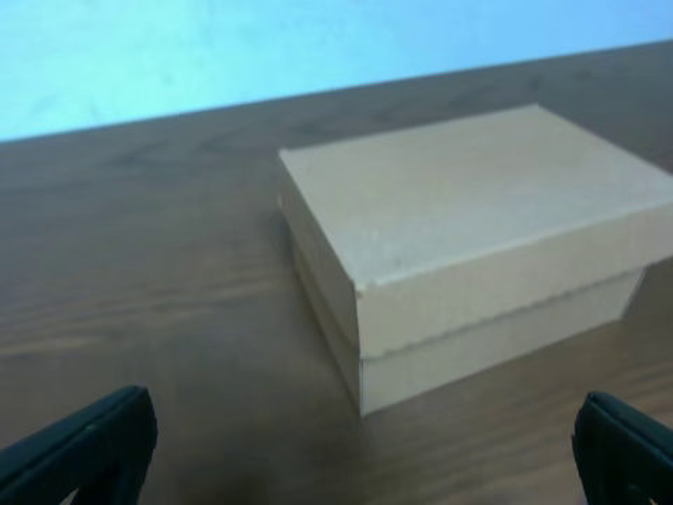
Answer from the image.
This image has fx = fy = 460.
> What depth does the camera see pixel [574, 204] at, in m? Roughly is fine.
I'd estimate 0.23 m.
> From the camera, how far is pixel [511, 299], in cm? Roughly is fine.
It's roughly 22 cm from the lens.
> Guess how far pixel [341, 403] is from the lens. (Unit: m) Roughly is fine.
0.26 m from the camera.
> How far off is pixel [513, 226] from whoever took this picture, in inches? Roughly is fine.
Looks like 9 in.
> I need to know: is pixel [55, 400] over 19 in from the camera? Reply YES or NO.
NO
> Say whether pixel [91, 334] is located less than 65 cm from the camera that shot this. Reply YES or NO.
YES
